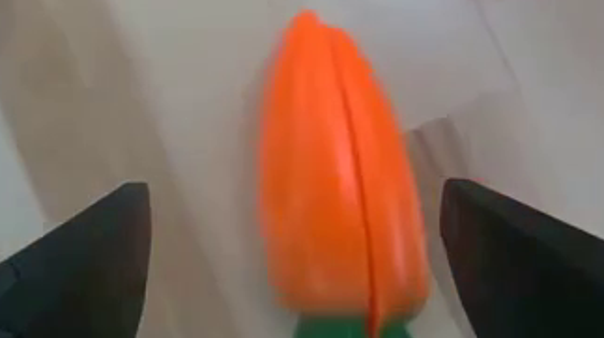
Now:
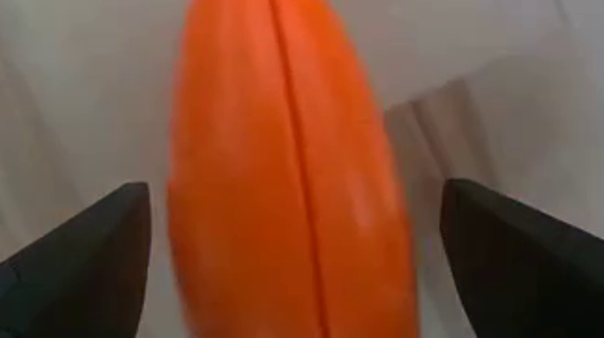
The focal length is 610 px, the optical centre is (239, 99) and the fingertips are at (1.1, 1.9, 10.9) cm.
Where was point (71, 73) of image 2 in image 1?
[179, 102]
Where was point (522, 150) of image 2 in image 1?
[491, 165]
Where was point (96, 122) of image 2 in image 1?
[192, 134]
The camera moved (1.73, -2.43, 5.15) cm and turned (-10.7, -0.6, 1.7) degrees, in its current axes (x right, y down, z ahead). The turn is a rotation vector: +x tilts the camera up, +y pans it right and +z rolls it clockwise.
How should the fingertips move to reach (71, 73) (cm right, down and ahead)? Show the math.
In image 1: (179, 102)
Lens distortion: small
With the camera's turn undone = (179, 102) rotated by (10.7, 0.6, -1.7) degrees = (183, -11)
Shift in x = 183 - 71 = 112 px
Pixels from centre = 183 - 239 = -56 px
Depth = (focal length * move right - pixels from centre * move ahead) / shift = (610 * 1.73 - (-56) * 5.15) / 112 = (1055.3 - (-288.4)) / 112 = 1343.7 / 112 = 12.0 cm
Right of the camera = (x - centre x) * depth / focal length = (71 - 239) * 12.0 / 610 = -3.3 cm
Down from the camera = (y - centre y) * depth / focal length = (73 - 99) * 12.0 / 610 = -0.5 cm
Offset = (right, down, depth) - fingertips = (-3.3, -0.5, 12.0) - (1.1, 1.9, 10.9) = (-4.4, -2.4, 1.1) cm
Between the fingers? no
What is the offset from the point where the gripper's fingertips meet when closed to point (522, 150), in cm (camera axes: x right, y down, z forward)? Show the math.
In image 1: (491, 165)
Lens distortion: small
With the camera's turn undone = (491, 165) rotated by (10.7, 0.6, -1.7) degrees = (498, 43)
Shift in y = 43 - 150 = -107 px
Pixels from centre = 43 - 99 = -56 px
Depth = (focal length * move down - pixels from centre * move ahead) / shift = (610 * (-2.43) - (-56) * 5.15) / (-107) = (-1482.3 - (-288.4)) / (-107) = -1193.9 / (-107) = 11.2 cm
Right of the camera = (x - centre x) * depth / focal length = (522 - 239) * 11.2 / 610 = 5.2 cm
Down from the camera = (y - centre y) * depth / focal length = (150 - 99) * 11.2 / 610 = 0.9 cm
Offset = (right, down, depth) - fingertips = (5.2, 0.9, 11.2) - (1.1, 1.9, 10.9) = (4.1, -1.0, 0.3) cm
Between the fingers? maybe
